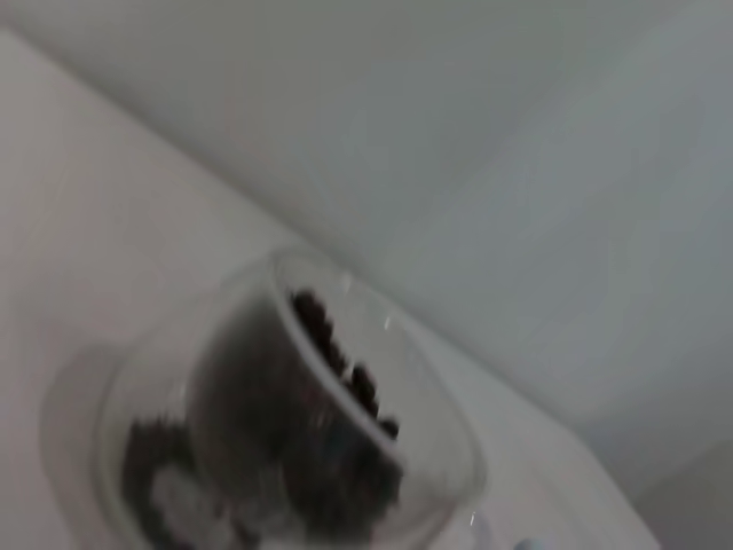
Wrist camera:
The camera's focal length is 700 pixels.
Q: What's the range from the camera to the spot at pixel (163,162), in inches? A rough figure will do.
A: 16 inches, roughly.
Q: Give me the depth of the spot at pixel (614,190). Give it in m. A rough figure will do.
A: The camera is 0.62 metres from the spot at pixel (614,190).
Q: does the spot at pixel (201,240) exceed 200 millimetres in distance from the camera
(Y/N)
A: Y
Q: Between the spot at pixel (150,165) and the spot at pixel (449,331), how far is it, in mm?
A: I'd say 373 millimetres.
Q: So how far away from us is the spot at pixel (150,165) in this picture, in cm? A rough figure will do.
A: It's about 38 centimetres away.
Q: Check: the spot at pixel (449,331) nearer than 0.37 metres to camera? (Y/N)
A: N
